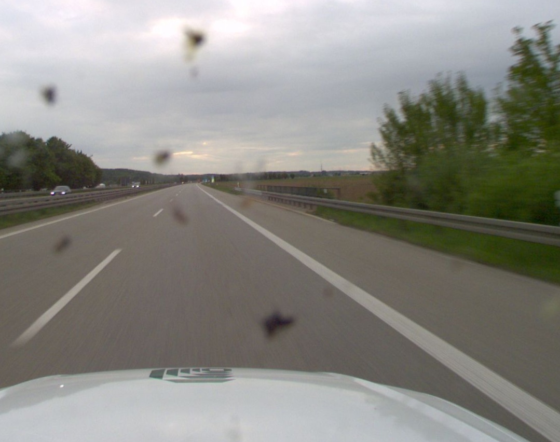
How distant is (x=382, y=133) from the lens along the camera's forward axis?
2827 centimetres

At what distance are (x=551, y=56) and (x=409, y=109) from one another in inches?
276

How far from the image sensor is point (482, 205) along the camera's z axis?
1527 centimetres

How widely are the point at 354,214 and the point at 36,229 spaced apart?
36.2 feet

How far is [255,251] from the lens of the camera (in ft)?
36.8

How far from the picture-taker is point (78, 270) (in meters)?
8.51

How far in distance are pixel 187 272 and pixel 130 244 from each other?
14.3ft

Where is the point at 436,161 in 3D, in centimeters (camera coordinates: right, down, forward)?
(512, -205, 1842)

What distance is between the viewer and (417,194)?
66.9ft

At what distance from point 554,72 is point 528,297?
22135 millimetres

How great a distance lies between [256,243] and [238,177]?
4734 centimetres

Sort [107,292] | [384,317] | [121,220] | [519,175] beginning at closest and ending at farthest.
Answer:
[384,317], [107,292], [519,175], [121,220]

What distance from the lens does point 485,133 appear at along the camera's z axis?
2699 cm

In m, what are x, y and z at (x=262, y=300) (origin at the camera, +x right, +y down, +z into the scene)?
(-0.28, 0.99, 6.62)

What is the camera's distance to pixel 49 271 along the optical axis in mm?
8329

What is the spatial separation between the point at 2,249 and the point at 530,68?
81.3 feet

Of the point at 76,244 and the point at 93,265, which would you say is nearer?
the point at 93,265

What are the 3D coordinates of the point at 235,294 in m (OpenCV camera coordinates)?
(-0.65, 0.98, 6.90)

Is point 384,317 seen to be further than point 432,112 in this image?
No

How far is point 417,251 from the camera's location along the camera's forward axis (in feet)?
37.8

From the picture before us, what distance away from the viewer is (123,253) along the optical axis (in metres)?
10.6

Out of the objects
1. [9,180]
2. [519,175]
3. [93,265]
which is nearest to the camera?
[93,265]

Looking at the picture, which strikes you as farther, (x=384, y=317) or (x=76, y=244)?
(x=76, y=244)
